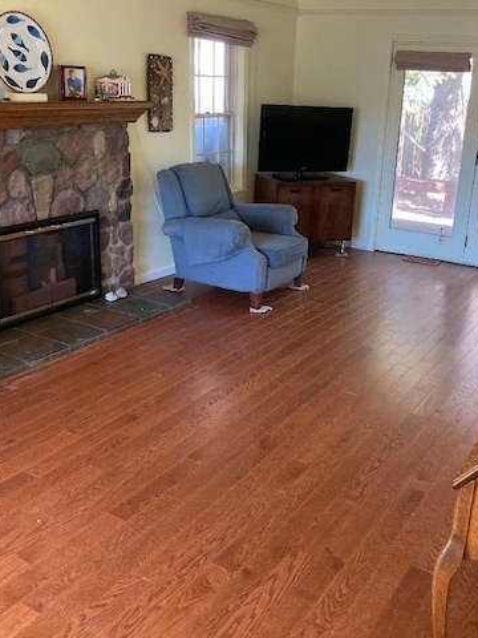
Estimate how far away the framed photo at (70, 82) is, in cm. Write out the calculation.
Edges: (72, 65), (72, 99)
Actual span ≈ 21.7 cm
Span in the image = 99 − 65 = 34 px
Focal length ≈ 660 px
Depth = focal length × actual span ÷ span in the image = 660 × 21.7 ÷ 34 = 421.2 cm
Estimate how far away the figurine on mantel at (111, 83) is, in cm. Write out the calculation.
Edges: (94, 85), (131, 85)
Actual span ≈ 24.9 cm
Span in the image = 131 − 94 = 37 px
Depth = focal length × actual span ÷ span in the image = 660 × 24.9 ÷ 37 = 444.2 cm
